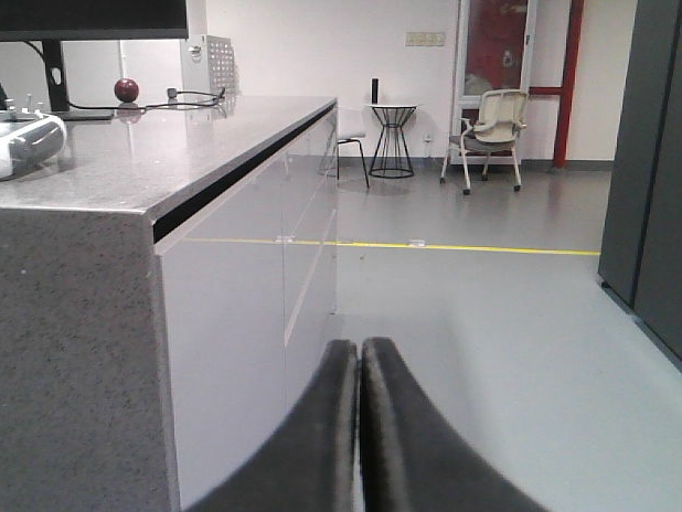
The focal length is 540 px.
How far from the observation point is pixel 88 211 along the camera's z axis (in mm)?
477

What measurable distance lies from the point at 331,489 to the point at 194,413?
0.60 meters

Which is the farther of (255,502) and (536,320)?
(536,320)

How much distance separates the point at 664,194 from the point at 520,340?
2.673 feet

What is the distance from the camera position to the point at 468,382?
1.99 m

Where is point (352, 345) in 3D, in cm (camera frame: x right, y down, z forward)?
(0.2, 1.8, 11.2)

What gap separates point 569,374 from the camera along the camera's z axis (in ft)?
6.74

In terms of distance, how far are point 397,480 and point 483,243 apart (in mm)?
3575

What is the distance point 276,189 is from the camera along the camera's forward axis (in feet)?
3.35

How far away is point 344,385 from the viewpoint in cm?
9.5

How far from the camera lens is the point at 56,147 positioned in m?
0.65

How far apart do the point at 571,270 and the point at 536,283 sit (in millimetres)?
304

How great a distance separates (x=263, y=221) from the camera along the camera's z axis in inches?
36.01

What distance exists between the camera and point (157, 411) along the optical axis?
545 mm

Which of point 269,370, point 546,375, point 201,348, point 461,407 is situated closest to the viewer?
point 201,348

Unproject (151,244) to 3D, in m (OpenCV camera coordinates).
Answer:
(-0.171, -0.011, 0.491)

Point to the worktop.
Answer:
(156,145)

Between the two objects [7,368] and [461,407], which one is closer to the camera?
[7,368]
